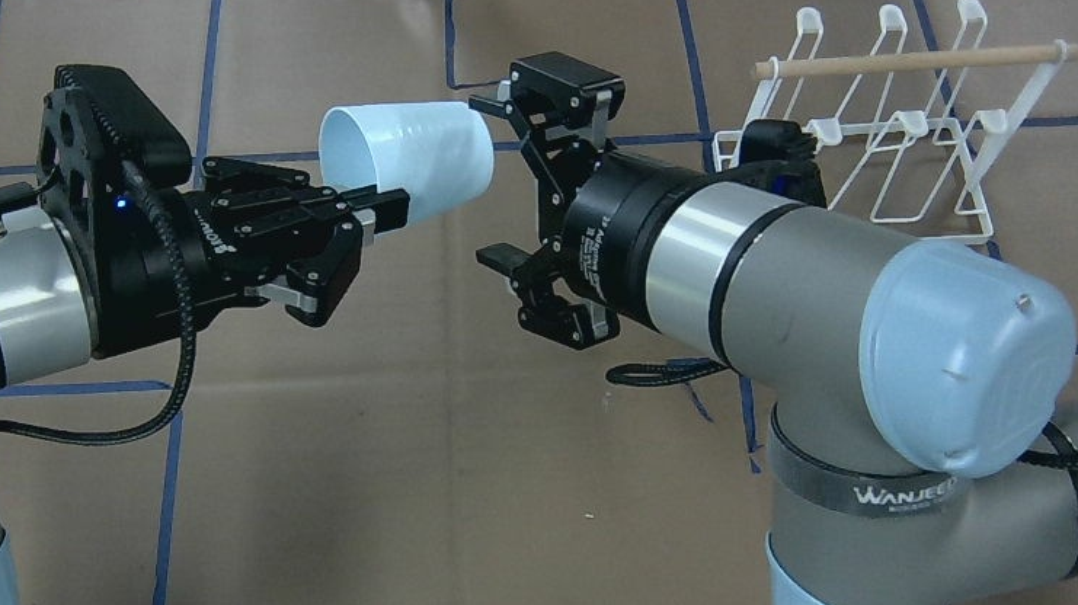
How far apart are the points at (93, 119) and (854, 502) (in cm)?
33.9
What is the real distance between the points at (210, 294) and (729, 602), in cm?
50.6
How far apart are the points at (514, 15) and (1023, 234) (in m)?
0.53
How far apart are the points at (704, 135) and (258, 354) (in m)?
0.47
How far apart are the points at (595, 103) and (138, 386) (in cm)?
54.8
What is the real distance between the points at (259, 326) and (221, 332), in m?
0.03
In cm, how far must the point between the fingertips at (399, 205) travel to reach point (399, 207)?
1.5
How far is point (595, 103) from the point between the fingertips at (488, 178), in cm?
11.9
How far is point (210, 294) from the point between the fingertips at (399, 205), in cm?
13.4
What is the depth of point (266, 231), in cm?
49.8
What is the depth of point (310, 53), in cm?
104.2
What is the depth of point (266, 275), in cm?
48.7
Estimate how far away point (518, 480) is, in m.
0.84
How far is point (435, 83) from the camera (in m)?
1.02
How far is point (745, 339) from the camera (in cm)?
40.2
